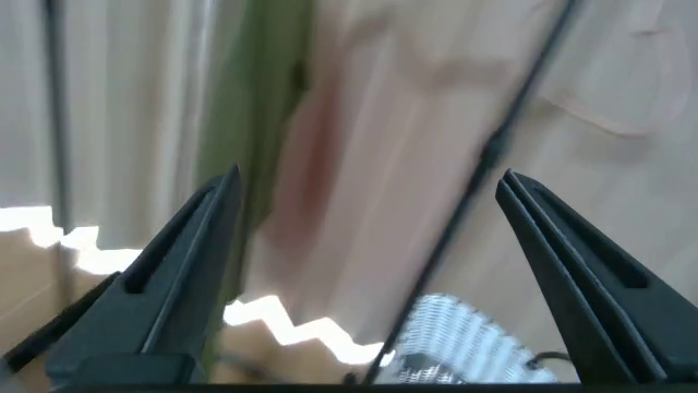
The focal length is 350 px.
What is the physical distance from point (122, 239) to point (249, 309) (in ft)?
1.325

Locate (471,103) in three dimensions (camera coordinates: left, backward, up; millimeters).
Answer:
(-246, -697, 190)

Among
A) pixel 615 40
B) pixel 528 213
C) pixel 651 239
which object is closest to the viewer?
pixel 528 213

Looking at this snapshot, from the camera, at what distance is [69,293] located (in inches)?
34.15

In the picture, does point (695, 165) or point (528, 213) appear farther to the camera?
point (695, 165)

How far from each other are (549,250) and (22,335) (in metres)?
1.066

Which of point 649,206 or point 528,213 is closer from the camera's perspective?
point 528,213

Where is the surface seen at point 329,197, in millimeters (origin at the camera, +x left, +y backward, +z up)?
(43, -843, 3)

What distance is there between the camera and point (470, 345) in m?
0.673

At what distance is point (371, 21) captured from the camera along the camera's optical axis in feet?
2.125

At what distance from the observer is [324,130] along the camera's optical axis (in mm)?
771

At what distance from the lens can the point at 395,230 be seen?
2.862 feet

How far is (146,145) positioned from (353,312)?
704mm

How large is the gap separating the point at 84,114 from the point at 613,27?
3.588 ft

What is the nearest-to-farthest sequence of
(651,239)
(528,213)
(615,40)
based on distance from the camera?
(528,213) → (615,40) → (651,239)

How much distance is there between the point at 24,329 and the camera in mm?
775

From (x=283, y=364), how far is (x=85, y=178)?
2.304 ft

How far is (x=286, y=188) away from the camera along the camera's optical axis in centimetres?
86.1

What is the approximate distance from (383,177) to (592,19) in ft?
1.569

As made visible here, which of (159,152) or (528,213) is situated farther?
(159,152)

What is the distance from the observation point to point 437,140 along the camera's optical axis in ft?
2.446

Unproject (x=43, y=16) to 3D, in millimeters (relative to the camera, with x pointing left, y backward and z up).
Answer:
(614, -694, 366)

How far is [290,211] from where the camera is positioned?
2.922ft
